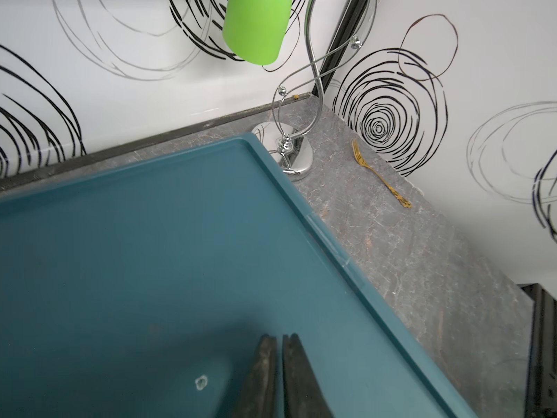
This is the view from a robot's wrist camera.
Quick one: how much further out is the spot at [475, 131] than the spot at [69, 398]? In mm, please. 446 mm
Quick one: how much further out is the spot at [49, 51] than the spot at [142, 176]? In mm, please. 152 mm
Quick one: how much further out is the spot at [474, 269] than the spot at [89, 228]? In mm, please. 405 mm
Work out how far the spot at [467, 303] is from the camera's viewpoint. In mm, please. 455 mm
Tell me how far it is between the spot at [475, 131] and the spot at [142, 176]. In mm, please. 666 mm
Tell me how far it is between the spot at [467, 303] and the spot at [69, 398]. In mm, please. 592 mm
